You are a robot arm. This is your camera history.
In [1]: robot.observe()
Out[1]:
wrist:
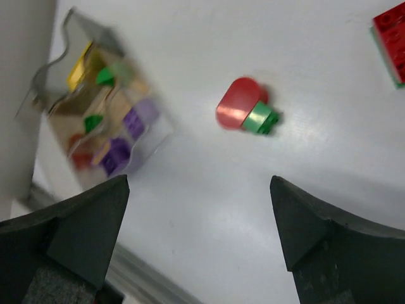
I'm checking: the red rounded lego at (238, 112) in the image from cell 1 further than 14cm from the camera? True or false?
true

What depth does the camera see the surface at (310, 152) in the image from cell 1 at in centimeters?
around 27.0cm

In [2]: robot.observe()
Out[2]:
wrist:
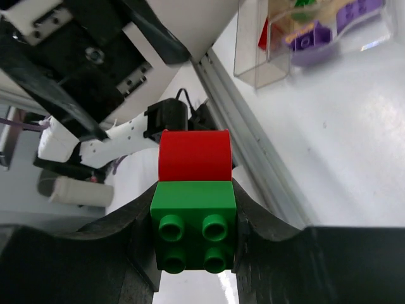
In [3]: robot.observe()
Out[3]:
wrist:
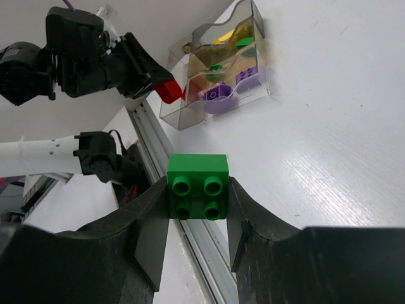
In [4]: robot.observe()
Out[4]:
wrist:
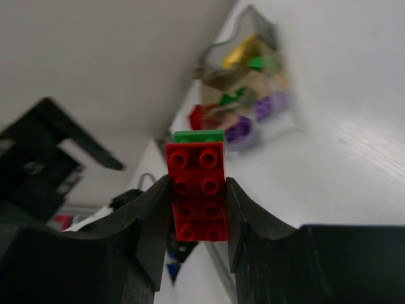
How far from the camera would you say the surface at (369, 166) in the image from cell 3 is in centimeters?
around 30.8cm

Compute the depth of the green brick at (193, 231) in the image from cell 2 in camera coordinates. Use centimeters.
around 9.2cm

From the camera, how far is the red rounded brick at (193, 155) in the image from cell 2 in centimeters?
around 10.7cm

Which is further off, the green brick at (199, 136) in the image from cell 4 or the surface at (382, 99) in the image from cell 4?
the surface at (382, 99) in the image from cell 4

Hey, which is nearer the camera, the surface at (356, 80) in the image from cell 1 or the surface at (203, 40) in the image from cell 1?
the surface at (356, 80) in the image from cell 1

